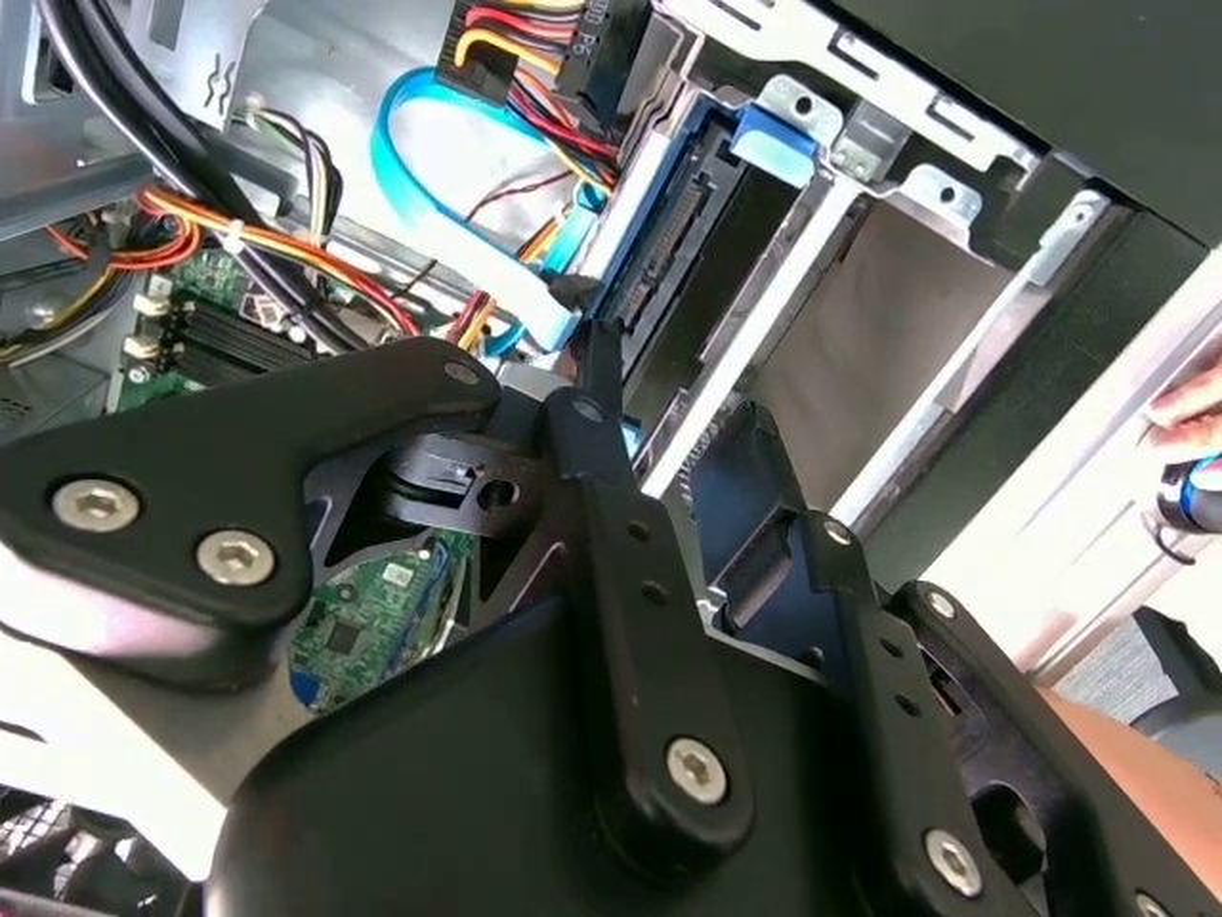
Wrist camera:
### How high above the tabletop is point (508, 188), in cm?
0.0 cm.

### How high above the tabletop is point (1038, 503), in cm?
0.0 cm.

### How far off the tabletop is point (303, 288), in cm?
7.9 cm.

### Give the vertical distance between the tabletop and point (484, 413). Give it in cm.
22.2 cm.

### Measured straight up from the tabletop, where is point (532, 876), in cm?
28.6 cm.

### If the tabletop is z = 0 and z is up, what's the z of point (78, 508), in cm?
26.7 cm.

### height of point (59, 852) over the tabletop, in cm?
13.2 cm.

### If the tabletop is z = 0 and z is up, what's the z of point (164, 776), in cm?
28.0 cm.

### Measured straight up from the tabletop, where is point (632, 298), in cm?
15.2 cm.

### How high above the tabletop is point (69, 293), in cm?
1.7 cm.

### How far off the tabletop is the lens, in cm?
32.0 cm.

